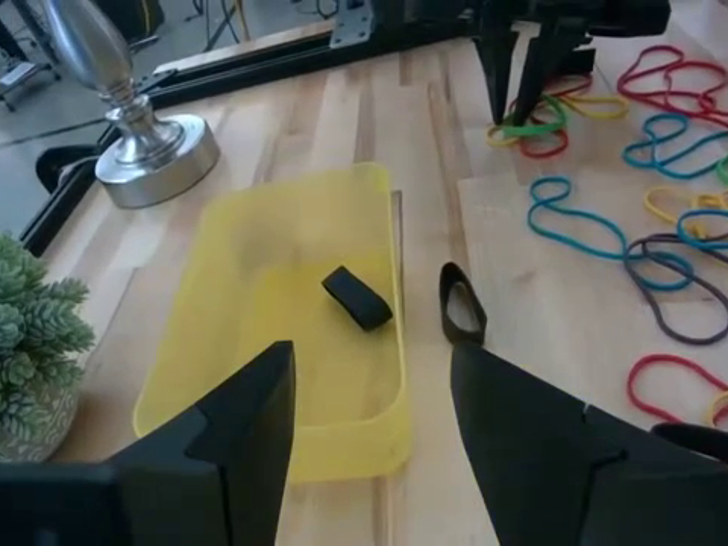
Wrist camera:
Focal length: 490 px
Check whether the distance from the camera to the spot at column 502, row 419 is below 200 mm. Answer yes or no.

yes

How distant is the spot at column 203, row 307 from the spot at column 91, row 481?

I get 274 mm.

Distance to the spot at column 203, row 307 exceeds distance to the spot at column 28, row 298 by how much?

The spot at column 203, row 307 sits 45 mm further back.

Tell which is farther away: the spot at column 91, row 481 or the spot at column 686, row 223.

It would be the spot at column 686, row 223.

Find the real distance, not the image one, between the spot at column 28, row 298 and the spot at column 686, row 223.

~383 mm

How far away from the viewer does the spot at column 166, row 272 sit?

It's about 400 mm away.

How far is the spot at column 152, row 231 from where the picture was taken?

Somewhere near 449 mm.

